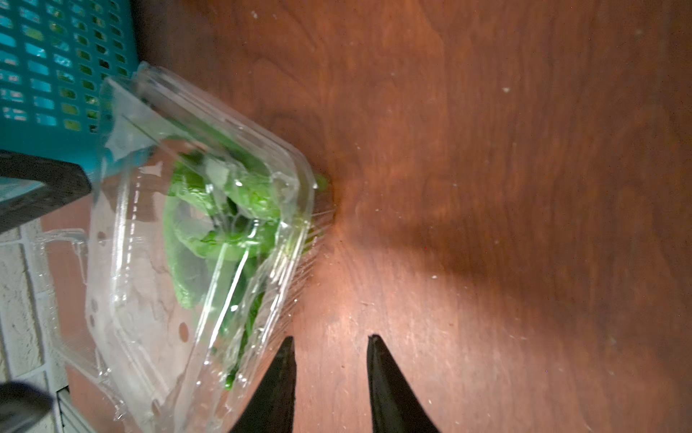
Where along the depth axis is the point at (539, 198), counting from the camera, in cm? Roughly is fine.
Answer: approx. 10cm
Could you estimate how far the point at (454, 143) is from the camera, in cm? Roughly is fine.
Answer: approx. 11cm
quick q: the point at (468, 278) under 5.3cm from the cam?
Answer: no
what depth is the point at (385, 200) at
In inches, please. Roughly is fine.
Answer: approx. 5in
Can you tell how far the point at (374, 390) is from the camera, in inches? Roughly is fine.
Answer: approx. 3in
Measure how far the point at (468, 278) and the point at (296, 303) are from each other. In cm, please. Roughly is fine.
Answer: approx. 10cm
